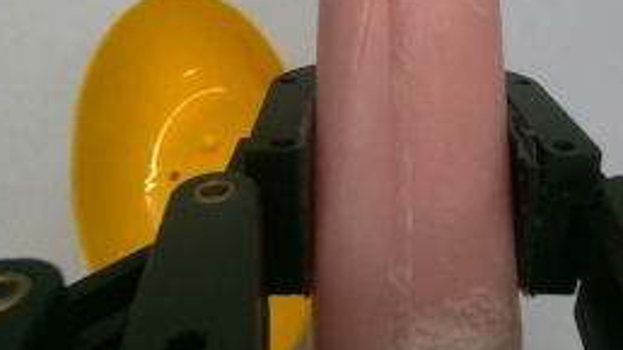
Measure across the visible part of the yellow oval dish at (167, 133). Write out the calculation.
Physical size ≈ 7.5 cm
Edges: (75, 189), (244, 20)
Size in pixels = √((244 - 75)² + (189 - 20)²) = 239 px
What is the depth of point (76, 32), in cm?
23.7
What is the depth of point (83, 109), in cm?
16.1
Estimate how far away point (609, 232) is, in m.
0.072
